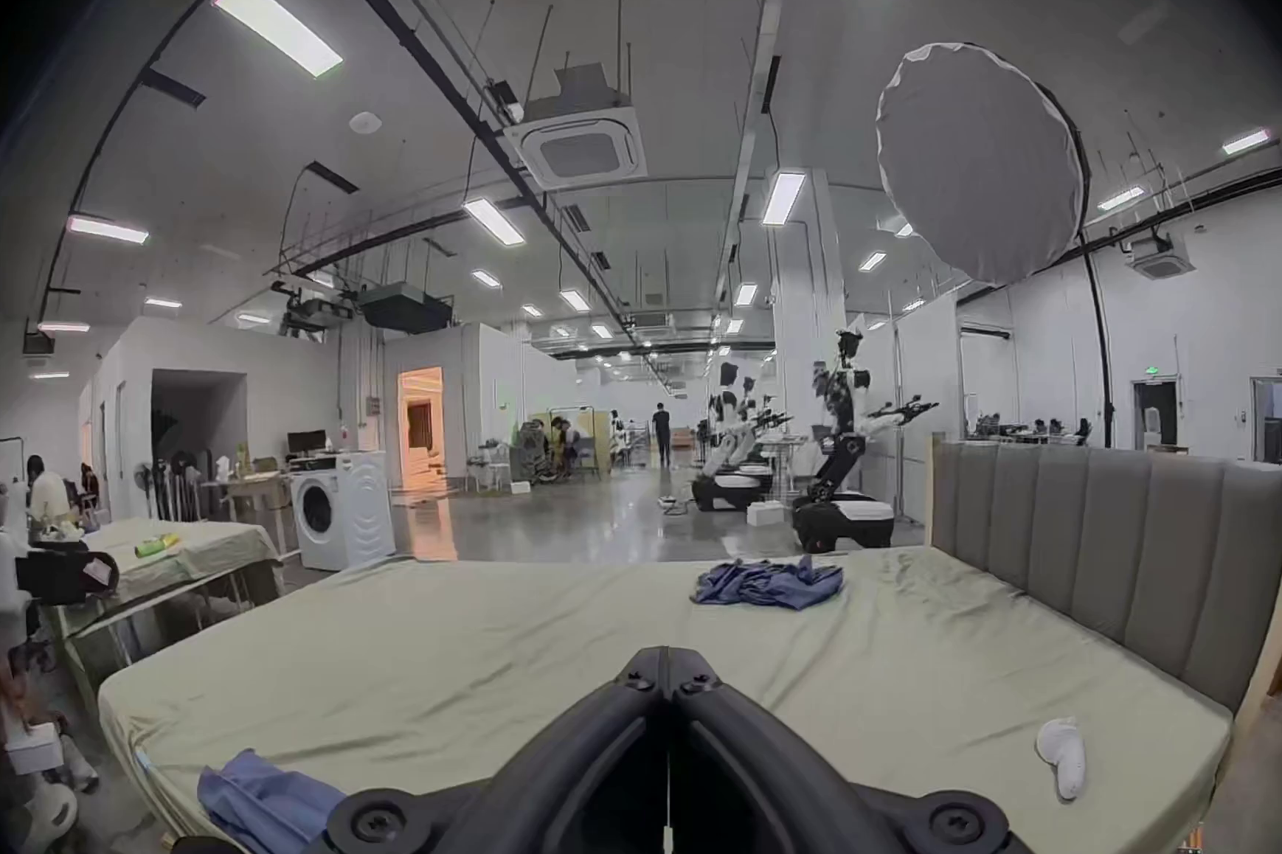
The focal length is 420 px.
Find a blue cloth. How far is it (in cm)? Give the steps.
Position in the image: (765, 583)
Edge pixels: (697, 583), (842, 583)
Size in the image = 842 − 697 = 145 px
True size ≈ 34.8 cm
Depth = focal length × true size ÷ size in the image = 420 × 34.8 ÷ 145 = 100.8 cm
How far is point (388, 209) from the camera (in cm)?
509.3
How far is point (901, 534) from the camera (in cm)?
295.4
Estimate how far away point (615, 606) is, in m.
0.925
